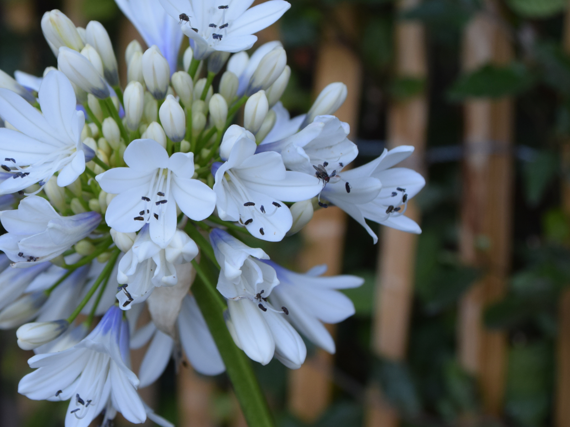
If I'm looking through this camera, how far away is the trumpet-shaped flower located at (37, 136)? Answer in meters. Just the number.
0.291
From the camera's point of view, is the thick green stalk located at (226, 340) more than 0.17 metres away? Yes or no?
yes
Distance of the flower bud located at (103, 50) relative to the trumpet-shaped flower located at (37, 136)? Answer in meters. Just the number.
0.047
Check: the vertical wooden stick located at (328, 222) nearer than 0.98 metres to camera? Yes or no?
yes
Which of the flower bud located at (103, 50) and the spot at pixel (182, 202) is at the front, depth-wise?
spot at pixel (182, 202)
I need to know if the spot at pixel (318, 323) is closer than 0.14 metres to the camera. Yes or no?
no
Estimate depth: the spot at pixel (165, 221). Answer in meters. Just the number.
0.270
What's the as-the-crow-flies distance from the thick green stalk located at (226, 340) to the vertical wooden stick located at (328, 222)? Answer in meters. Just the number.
0.223
